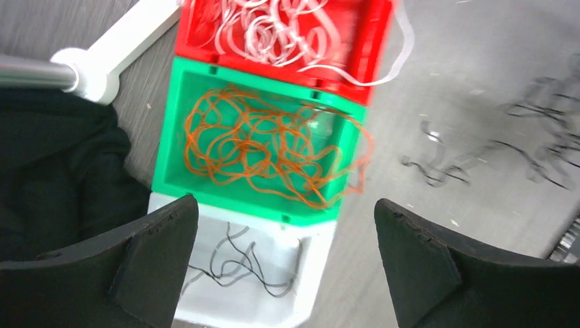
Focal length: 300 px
Question: To centre the green bin near [167, 130] in view, should the wrist camera pan right or left?
(A) right
(B) left
Answer: B

Question: Going by the picture, should the green bin near [167, 130] be shifted left or right to make it more off-centre?
(A) left
(B) right
Answer: A

